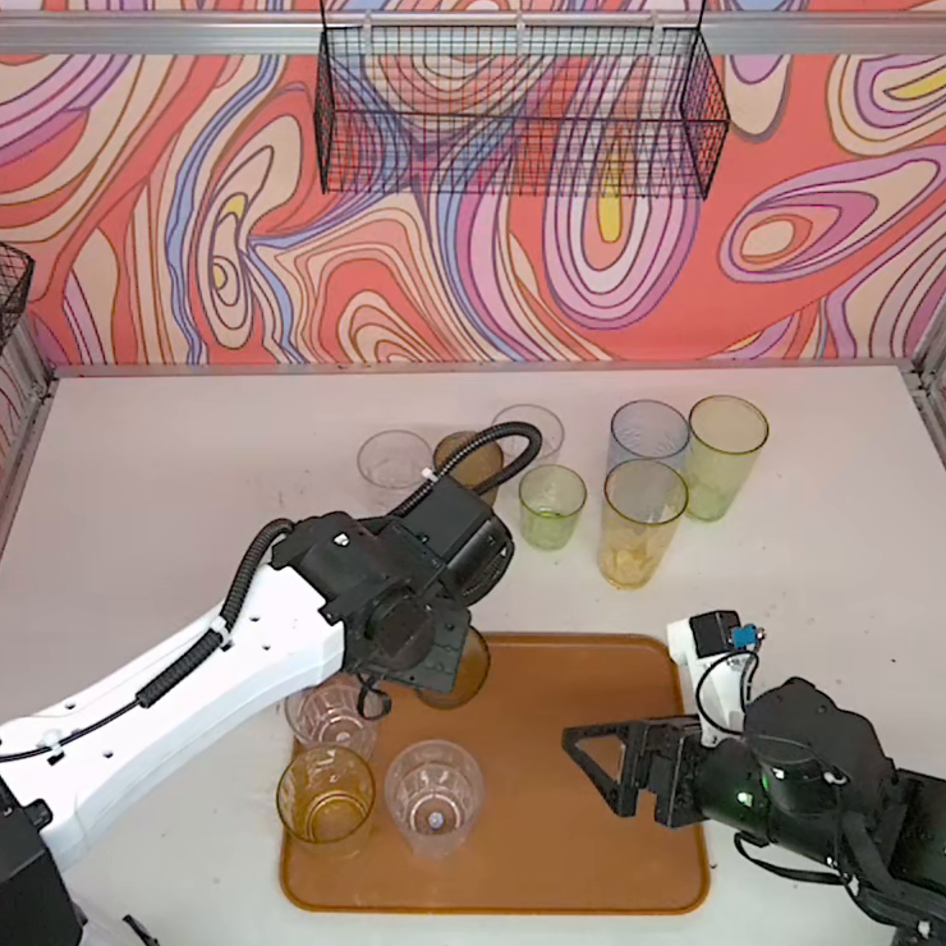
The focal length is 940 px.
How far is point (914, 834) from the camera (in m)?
0.554
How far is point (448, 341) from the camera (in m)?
1.245
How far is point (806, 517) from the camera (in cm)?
108.5
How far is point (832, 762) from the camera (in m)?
0.530
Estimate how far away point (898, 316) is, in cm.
122.7
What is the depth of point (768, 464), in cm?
100.1
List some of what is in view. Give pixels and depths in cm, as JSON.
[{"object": "yellow short plastic glass", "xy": [325, 798], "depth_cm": 87.2}, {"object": "clear faceted glass front", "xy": [435, 786], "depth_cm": 86.1}, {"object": "yellow tall glass", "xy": [641, 520], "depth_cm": 90.9}, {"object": "green tall glass", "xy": [728, 434], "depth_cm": 98.8}, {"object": "bluish clear tall glass", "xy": [644, 427], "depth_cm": 101.7}]
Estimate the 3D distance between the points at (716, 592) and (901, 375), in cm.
45.1
